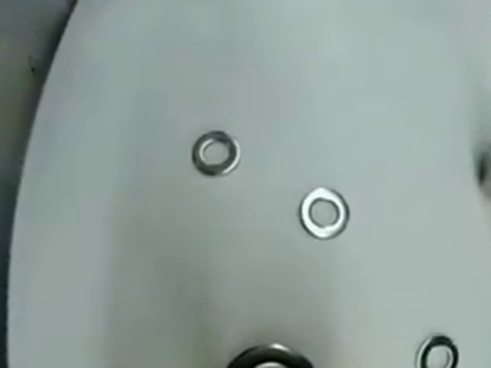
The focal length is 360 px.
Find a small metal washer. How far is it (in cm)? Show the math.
Pixel: (319, 196)
Endpoints: (324, 188), (324, 238)
Size in pixels = 238 - 188 = 50 px
Real size ≈ 2.0 cm
Depth = focal length · real size / size in pixels = 360 · 2.0 / 50 = 14.4 cm
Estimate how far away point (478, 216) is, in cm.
13.4
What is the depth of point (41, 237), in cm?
13.8
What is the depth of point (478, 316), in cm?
12.5
